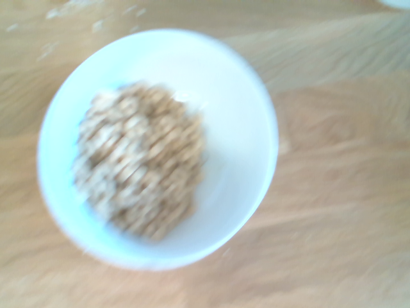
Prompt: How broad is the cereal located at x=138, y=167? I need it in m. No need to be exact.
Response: About 0.09 m, judging by the image.

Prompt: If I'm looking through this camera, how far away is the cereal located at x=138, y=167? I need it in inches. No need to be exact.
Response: Estimated at 11 in.

